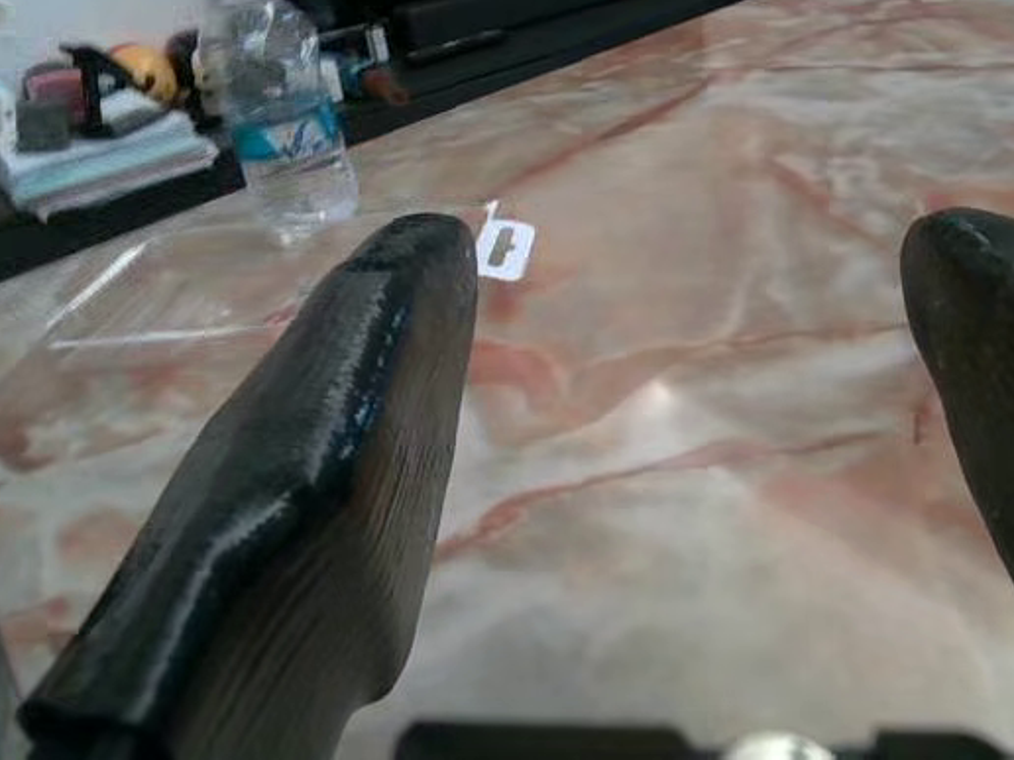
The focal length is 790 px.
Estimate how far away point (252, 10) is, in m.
0.36
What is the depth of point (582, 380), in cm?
27.1
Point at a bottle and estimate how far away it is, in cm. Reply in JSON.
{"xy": [260, 44], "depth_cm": 36.1}
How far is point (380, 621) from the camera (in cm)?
6.5
